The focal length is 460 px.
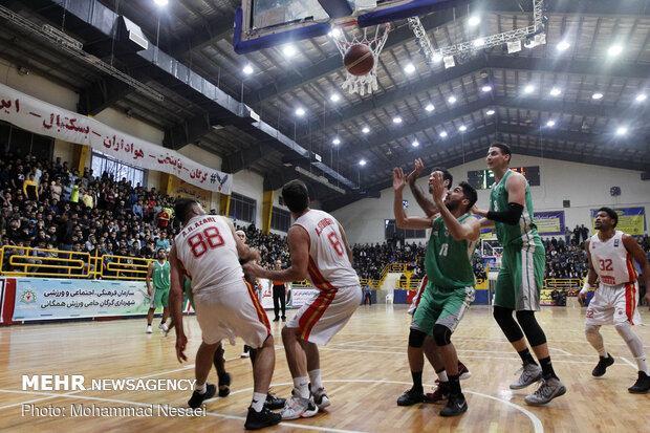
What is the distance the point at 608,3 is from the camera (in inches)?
491

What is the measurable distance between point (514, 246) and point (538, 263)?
0.22m

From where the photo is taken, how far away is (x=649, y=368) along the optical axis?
457 cm

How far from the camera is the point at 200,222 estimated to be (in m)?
3.23

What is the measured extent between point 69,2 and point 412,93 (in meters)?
13.5

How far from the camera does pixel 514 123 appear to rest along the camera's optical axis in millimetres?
26891

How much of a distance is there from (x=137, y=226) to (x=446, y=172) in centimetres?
1374

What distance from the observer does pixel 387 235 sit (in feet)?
114

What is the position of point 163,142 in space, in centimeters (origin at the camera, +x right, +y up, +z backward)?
(-723, 332, -2031)

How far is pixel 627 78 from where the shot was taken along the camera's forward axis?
16406 mm

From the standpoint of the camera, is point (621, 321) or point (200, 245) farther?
point (621, 321)

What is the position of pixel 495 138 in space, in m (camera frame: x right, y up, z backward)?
(11.10, 5.05, -29.64)

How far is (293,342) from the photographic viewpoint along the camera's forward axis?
3191mm

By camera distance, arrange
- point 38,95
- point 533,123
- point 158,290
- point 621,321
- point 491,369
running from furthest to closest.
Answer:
1. point 533,123
2. point 38,95
3. point 158,290
4. point 491,369
5. point 621,321

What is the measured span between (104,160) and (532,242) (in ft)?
57.3

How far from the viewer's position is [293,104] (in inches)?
803

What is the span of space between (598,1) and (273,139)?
12.4 metres

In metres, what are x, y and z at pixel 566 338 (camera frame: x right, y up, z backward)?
(4.58, -2.31, -8.62)

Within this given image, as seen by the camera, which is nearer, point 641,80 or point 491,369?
point 491,369

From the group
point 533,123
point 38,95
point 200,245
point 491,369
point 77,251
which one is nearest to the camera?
point 200,245

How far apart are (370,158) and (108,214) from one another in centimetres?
1813

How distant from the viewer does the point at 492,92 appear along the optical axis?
22.8m

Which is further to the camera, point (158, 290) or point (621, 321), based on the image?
point (158, 290)
